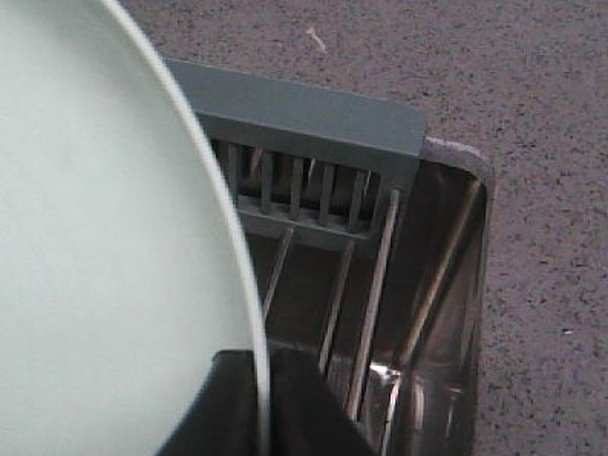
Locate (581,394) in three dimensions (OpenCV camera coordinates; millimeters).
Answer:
(103, 62, 293)

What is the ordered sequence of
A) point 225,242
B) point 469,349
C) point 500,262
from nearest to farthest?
point 225,242 → point 469,349 → point 500,262

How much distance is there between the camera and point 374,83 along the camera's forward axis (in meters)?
0.413

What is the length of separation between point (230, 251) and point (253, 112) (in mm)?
265

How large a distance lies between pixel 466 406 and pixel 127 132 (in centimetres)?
19.6

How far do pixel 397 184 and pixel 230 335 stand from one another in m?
0.262

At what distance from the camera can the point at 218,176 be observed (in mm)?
127

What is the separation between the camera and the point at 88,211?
143 mm

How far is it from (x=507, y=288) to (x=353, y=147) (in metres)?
0.103

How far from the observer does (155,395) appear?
0.141m

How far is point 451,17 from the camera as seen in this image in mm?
456

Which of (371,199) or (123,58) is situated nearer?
(123,58)

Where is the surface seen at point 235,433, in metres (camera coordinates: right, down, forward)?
(-0.008, 0.024, 0.090)

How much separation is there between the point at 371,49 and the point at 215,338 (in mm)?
325

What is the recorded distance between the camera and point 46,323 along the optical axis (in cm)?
14.6

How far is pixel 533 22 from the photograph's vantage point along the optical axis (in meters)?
0.457

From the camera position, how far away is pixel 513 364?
300 mm

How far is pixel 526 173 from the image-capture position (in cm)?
37.2

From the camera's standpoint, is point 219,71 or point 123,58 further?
point 219,71

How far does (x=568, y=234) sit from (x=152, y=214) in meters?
0.253

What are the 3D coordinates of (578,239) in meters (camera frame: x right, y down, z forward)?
(0.121, 0.005, 0.345)

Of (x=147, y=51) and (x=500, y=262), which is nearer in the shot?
(x=147, y=51)

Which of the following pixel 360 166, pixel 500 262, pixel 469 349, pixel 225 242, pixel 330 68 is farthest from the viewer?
pixel 330 68
